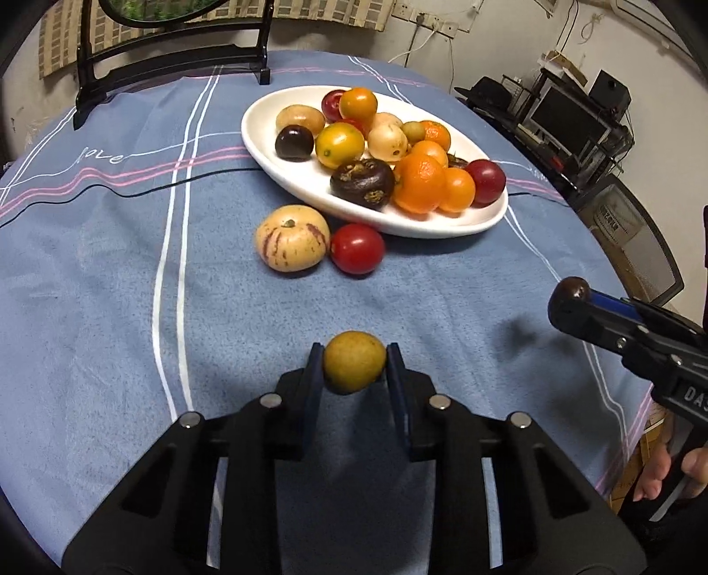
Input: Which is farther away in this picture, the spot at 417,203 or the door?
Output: Not in frame.
Input: Give the pixel coordinates of a striped fruit.
Output: 292,238
Input: hey which is further back, the yellow fruit at pixel 355,369 or the spot at 243,132
Output: The spot at 243,132.
